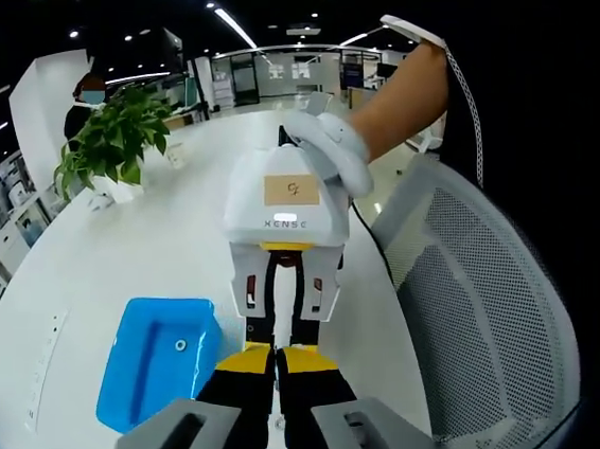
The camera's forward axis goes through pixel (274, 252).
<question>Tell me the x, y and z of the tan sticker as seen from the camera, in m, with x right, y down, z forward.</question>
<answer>(0.005, -0.026, 0.102)</answer>
